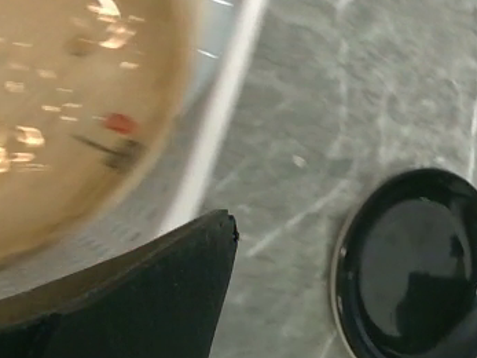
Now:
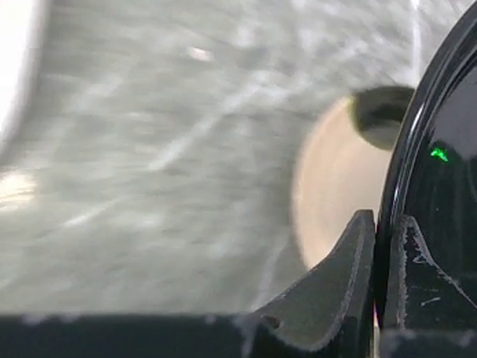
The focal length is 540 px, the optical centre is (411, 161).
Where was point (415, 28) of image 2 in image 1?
[472, 152]
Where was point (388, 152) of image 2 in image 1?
hidden
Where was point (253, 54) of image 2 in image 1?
[340, 165]
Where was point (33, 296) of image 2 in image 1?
hidden
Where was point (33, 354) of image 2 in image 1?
on the gripper
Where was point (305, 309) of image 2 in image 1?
on the gripper
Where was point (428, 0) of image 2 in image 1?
out of view
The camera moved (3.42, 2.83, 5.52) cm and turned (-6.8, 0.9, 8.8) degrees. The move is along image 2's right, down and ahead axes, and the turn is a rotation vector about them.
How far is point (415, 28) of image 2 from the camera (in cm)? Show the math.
In image 1: (472, 152)
Lens distortion: small
With the camera's turn undone = (472, 152) rotated by (6.8, -0.9, -8.8) degrees = (457, 79)
Shift in y = 79 - 28 = 51 px
Pixels from centre = 79 - 161 = -82 px
Depth = (focal length · move down - pixels from centre · move ahead) / shift = (540 · 2.83 - (-82) · 5.52) / 51 = (1528.2 - (-452.64)) / 51 = 1980.84 / 51 = 38.8 cm
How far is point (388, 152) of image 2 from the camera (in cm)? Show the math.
In image 1: hidden, so can't triangulate
Estimated depth ≈ 35.7 cm
